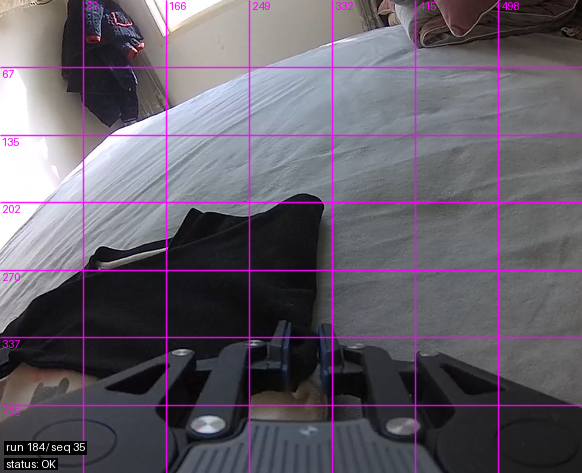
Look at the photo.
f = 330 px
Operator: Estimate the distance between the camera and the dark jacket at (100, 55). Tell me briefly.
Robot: The dark jacket at (100, 55) sits about 1.803 m away.
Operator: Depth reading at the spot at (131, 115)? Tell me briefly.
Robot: Approximately 2.101 m.
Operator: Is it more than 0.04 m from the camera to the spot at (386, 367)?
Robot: Yes.
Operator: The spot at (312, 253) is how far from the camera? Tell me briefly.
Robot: Depth: 0.200 m.
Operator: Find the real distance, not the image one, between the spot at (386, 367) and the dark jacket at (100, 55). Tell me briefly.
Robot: I'd say 2.562 m.
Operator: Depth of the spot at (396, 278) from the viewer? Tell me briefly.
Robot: Looks like 0.180 m.
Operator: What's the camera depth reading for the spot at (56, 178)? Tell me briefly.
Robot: That's 1.809 m.
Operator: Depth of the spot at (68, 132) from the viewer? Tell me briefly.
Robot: 1.908 m from the camera.
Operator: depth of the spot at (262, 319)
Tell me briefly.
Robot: Somewhere near 0.168 m.
